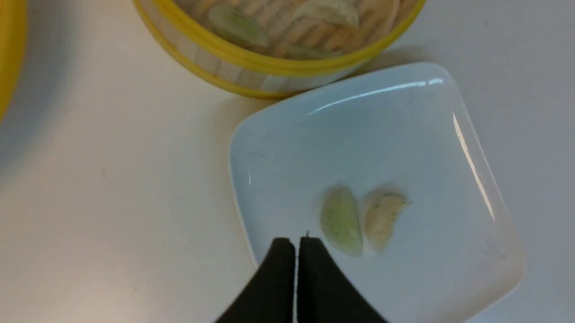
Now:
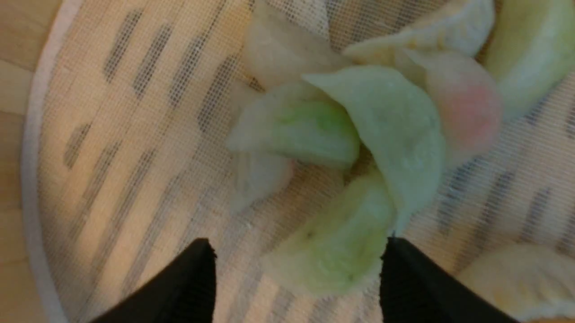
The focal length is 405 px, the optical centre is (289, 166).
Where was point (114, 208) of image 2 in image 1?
out of view
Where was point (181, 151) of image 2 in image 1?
out of view
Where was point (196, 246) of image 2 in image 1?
on the gripper
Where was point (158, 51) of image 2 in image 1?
out of view
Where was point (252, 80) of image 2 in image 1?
out of view
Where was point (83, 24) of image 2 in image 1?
out of view
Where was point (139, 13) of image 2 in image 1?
out of view
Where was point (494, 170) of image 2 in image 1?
out of view
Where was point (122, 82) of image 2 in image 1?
out of view
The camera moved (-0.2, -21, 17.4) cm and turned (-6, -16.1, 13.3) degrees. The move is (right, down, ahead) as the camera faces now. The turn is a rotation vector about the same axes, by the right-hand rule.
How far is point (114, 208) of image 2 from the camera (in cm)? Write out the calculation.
Same point in image 1: out of view, so can't triangulate
Estimated depth: about 14.7 cm
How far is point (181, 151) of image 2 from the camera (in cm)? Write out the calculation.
Same point in image 1: out of view, so can't triangulate
Estimated depth: about 14.7 cm
